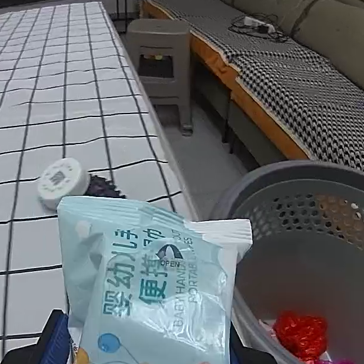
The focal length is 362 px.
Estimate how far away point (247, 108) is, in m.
1.229
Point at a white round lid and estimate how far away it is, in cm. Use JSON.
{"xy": [62, 182], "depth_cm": 25.3}
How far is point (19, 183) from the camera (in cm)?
28.4
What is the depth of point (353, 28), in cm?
124.3
